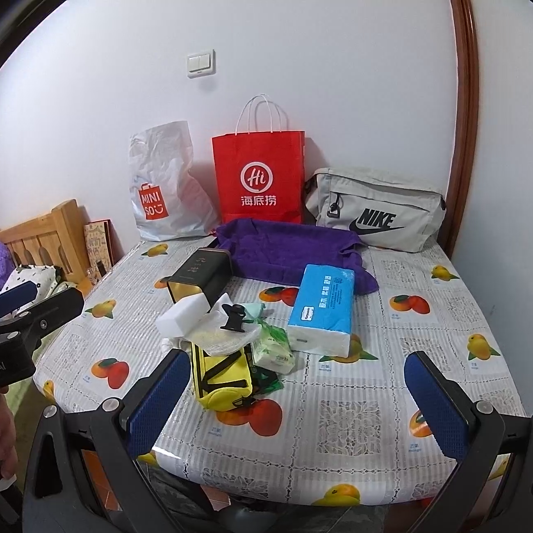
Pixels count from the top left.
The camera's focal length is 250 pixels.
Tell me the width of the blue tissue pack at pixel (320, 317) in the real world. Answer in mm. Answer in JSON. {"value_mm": 84}
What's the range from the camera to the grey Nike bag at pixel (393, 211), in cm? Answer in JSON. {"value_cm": 58.0}
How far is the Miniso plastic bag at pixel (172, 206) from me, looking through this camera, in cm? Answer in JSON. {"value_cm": 57.3}
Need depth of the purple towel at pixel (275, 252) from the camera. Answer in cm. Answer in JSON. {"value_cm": 59.6}
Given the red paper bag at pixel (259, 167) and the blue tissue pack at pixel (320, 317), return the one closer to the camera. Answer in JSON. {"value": "blue tissue pack"}
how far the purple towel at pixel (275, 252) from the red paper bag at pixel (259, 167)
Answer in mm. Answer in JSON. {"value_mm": 226}
